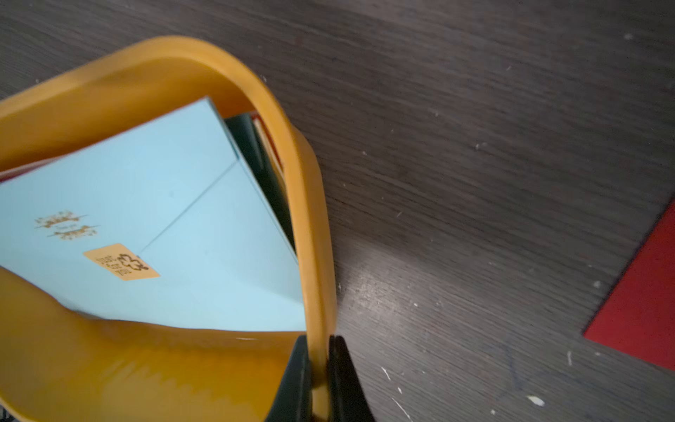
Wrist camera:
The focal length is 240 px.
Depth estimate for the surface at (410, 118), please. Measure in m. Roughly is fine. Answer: 0.12 meters, roughly.
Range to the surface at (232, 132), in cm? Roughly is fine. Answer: The depth is 8 centimeters.
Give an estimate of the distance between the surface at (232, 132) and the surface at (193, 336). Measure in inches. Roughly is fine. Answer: About 5 inches.
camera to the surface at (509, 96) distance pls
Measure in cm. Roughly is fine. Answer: Somewhere near 10 centimeters.
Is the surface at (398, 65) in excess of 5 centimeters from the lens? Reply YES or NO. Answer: YES
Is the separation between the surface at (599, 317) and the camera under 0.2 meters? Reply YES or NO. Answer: YES
